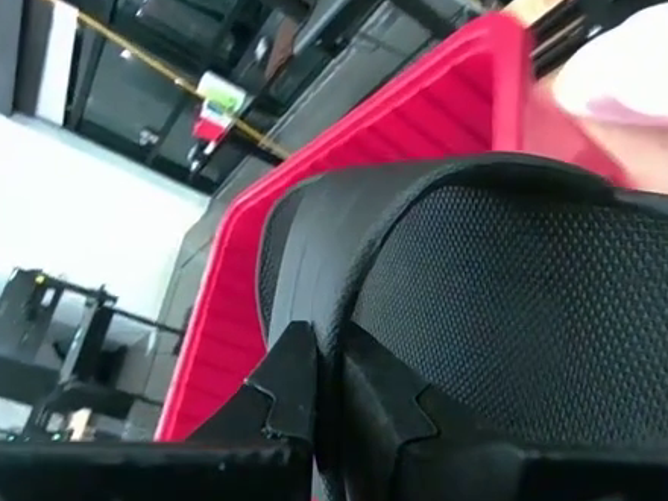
Give me the range from the camera to point 172,181. Give it in metres. Digits only. -> 5.21
Now find how far point 424,226 is from point 667,318. Give it in metres. Digits only. -> 0.06
I'd like to know which is nearer the camera: point 72,99 or point 236,81. -> point 236,81
Estimate the real-world distance between point 172,181 and point 72,99. Give it in metres. Digits only. -> 1.26
Find the distance between point 424,226 and the camera. Give it in metres. Digits only. -> 0.15
How do point 50,372 and point 554,202 compare, which is closer to the camera? -> point 554,202
Distance of point 667,318 from the lens in metres? Digits only. -> 0.13
